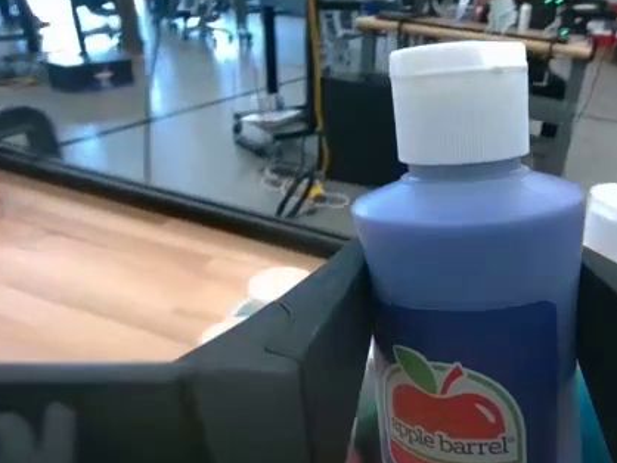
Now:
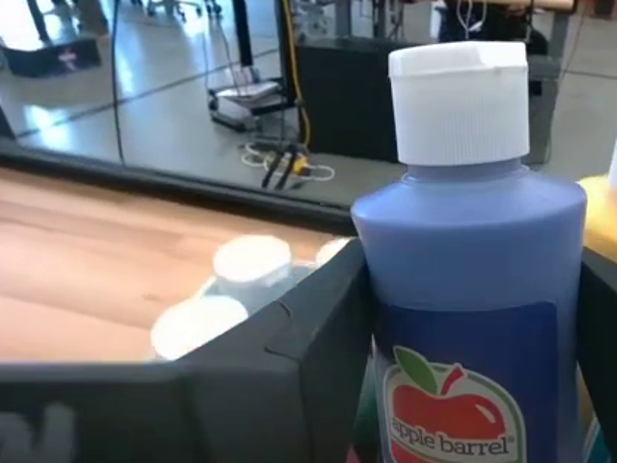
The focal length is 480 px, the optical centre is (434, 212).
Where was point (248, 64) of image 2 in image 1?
[274, 91]
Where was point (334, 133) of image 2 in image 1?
[351, 162]
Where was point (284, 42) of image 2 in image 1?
[309, 71]
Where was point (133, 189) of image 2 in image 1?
[166, 210]
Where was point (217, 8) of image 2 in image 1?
[248, 35]
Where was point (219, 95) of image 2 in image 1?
[243, 119]
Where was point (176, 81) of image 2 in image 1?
[204, 104]
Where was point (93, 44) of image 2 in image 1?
[129, 64]
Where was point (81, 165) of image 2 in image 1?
[122, 186]
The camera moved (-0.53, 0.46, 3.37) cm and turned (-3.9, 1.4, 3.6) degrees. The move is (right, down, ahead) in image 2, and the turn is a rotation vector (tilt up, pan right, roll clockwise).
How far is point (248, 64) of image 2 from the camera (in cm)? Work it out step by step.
In image 1: (274, 91)
Lens distortion: small
Without the rotation = (274, 91) rotated by (3.9, -1.4, -3.6) degrees = (249, 65)
Disparity in x = 249 - 248 = 1 px, too small to triangulate
Depth ≈ 307.5 cm
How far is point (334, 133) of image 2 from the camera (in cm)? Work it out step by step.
In image 1: (351, 162)
Lens distortion: small
Without the rotation = (351, 162) rotated by (3.9, -1.4, -3.6) degrees = (334, 134)
Disparity in y = 134 - 133 = 1 px, too small to triangulate
Depth ≈ 245.0 cm
